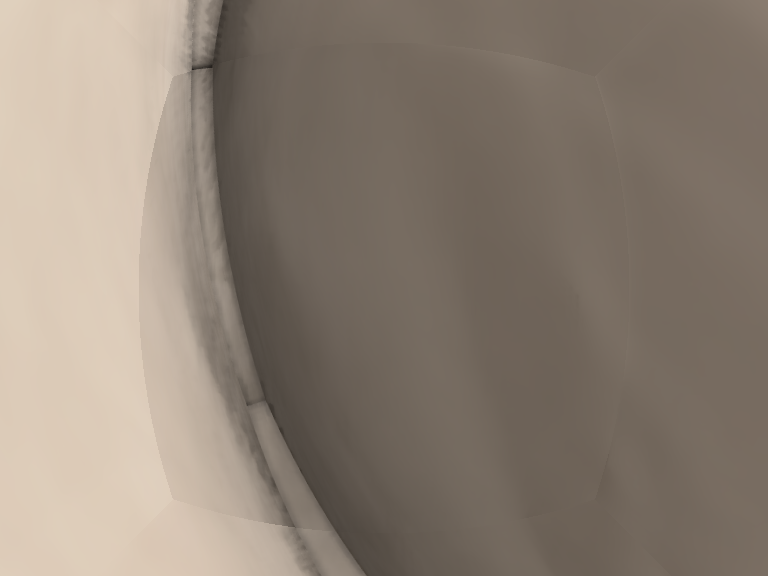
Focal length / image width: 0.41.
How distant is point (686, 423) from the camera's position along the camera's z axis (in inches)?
2.49

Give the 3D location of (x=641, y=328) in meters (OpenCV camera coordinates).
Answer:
(0.086, 0.013, 0.079)

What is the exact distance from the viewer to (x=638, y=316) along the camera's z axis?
7.9 centimetres

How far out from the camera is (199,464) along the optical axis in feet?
0.53

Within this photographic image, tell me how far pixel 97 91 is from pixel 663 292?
0.783 ft

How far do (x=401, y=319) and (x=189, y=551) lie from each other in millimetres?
182

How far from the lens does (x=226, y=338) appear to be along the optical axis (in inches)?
79.39

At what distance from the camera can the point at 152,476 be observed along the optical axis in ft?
0.27

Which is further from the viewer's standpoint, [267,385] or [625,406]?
[267,385]

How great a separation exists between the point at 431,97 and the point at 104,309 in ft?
0.58

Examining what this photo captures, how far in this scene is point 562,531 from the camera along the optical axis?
113 millimetres

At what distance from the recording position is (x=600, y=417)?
0.314ft

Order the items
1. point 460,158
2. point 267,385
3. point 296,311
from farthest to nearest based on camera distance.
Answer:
point 267,385 > point 296,311 > point 460,158

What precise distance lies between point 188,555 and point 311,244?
0.997 feet

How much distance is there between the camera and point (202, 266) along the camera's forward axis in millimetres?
1093

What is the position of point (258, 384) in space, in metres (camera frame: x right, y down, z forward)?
(-0.963, 0.740, 2.188)

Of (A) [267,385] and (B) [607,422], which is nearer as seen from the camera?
(B) [607,422]

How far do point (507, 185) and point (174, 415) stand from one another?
21.8 cm

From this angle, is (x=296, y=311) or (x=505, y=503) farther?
(x=296, y=311)

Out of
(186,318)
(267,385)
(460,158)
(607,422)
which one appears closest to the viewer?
(607,422)

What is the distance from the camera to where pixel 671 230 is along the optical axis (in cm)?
6.4

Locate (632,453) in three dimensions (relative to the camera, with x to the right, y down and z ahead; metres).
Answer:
(0.097, 0.065, 0.082)

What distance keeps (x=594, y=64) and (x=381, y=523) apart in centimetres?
56.3
